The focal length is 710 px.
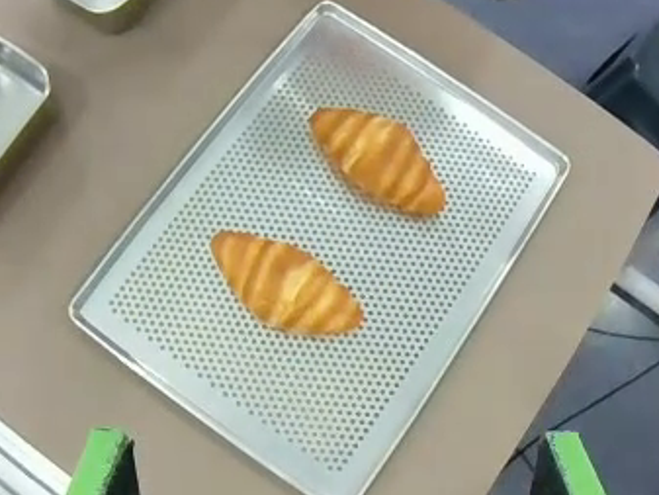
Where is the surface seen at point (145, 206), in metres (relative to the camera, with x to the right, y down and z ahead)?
(-0.172, -0.038, 0.648)

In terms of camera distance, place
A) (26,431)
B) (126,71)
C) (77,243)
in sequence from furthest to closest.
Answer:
(126,71), (77,243), (26,431)

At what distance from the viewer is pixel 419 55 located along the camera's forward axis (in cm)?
69.1

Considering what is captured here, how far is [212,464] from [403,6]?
497mm

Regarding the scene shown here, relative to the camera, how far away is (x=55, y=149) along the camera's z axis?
0.654 meters

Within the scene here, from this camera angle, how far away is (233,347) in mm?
620

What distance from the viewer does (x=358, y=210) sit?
659 mm

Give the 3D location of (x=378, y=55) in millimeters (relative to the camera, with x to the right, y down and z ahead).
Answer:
(50, -195, 702)

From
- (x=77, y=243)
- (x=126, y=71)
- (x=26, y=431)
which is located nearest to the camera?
(x=26, y=431)

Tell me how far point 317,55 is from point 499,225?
248 mm

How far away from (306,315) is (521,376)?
211mm

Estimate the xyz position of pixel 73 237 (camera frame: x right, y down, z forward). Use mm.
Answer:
(-240, -9, 635)

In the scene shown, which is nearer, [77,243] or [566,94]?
[77,243]

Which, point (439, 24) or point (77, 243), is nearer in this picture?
point (77, 243)

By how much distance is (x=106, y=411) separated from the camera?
598mm

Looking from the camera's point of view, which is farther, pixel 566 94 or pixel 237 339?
pixel 566 94

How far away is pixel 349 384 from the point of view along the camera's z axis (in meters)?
0.619

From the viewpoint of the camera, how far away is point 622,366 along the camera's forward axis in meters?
1.553

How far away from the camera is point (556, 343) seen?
0.642m

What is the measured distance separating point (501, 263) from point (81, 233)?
397mm

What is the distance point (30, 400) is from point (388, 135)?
40.5 centimetres

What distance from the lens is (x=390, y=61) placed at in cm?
70.1

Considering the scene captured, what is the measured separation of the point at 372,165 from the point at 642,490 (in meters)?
1.274
